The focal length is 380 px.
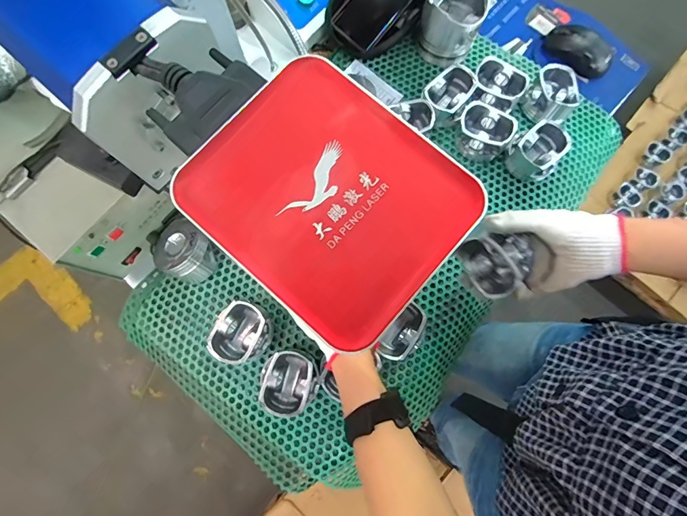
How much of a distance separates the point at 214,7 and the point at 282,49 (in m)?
0.26

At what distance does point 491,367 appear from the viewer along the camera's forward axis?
0.66 metres

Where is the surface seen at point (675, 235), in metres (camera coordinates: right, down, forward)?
(0.312, -0.021, 0.361)

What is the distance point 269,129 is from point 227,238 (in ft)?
0.19

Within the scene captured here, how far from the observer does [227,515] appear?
46.24 inches

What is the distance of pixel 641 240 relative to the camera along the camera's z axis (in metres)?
0.38

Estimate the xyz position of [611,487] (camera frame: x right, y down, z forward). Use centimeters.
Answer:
(14.8, 12.6, 21.1)

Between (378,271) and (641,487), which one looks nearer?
(378,271)

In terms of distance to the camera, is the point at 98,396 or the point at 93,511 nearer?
the point at 93,511

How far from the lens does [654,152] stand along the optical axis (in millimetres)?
1193

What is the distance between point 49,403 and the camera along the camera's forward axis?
1.15 meters

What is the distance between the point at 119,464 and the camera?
1.15 meters

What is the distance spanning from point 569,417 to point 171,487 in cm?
127.5

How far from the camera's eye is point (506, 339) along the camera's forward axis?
64.4cm

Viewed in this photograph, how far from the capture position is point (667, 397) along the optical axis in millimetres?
225

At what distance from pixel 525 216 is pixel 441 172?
0.832ft

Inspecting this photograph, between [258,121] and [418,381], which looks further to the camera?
[418,381]

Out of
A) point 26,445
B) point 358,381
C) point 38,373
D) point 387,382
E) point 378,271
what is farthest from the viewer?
point 38,373

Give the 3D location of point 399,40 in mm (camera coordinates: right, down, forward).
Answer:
(89, -347, 611)

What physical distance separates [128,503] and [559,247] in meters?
1.33

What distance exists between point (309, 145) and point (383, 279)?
0.07 metres

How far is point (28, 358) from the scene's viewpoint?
3.921ft

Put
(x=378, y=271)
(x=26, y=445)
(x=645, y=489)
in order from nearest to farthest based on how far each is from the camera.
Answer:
(x=378, y=271) < (x=645, y=489) < (x=26, y=445)
